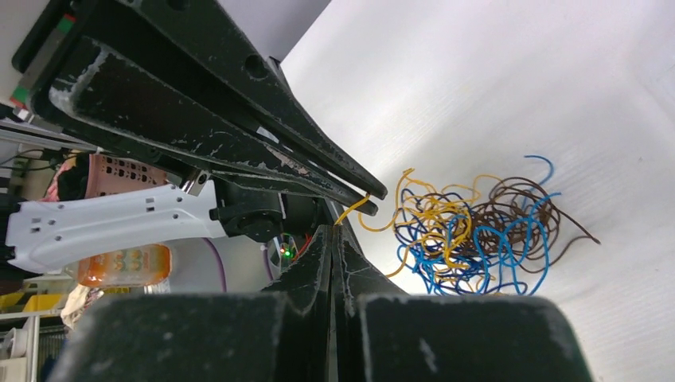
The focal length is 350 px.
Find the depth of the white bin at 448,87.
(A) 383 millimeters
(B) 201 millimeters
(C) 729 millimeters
A

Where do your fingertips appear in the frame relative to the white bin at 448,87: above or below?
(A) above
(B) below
B

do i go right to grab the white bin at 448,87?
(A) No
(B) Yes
B

